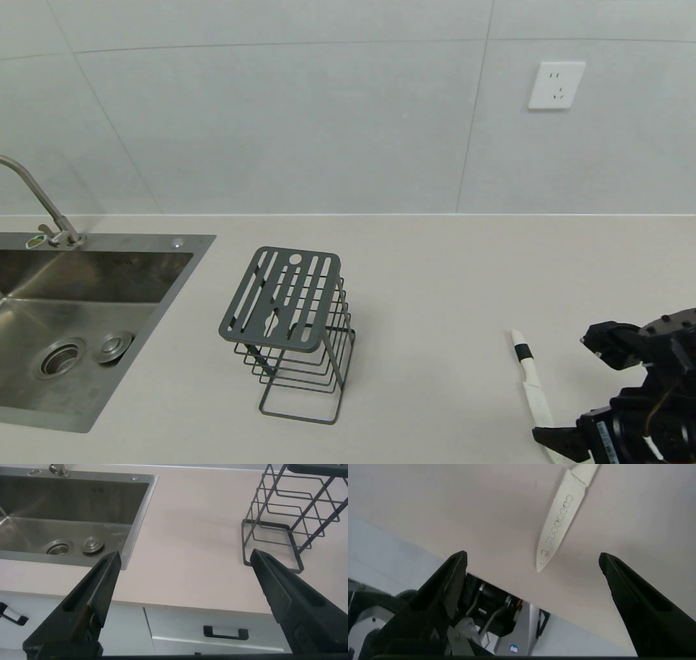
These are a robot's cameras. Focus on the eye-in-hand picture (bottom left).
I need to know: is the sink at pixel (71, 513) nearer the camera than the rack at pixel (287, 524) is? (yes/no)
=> no
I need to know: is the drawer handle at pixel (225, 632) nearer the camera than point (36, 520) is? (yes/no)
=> yes
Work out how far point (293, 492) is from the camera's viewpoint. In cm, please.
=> 62
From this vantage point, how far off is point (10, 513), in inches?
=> 30
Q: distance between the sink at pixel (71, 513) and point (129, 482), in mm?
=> 295
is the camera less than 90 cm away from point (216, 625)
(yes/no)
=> yes
